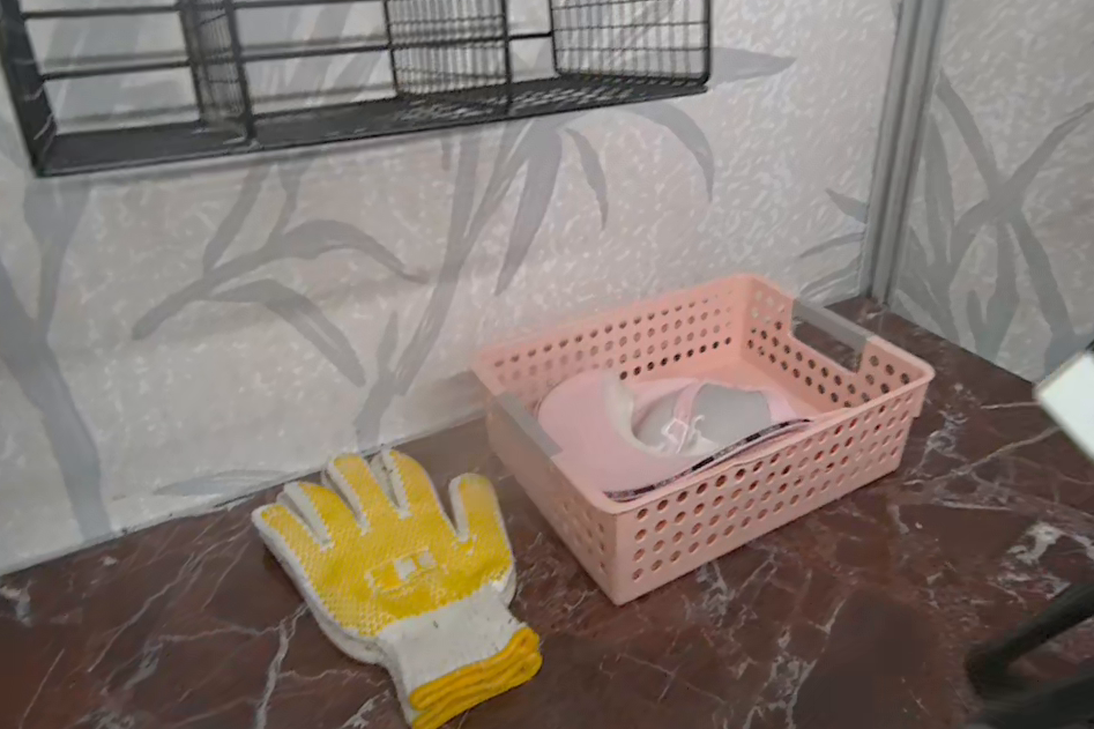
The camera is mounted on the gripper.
- Camera-to-pink basket range? No need to be exact. Reply in plain English.
- 73 cm.
- I'm curious how wide the yellow glove is. No need to be exact. Reply in plain English.
- It measures about 13 cm.
- please estimate depth for the yellow glove
No need to be exact. Reply in plain English.
- About 50 cm from the camera.
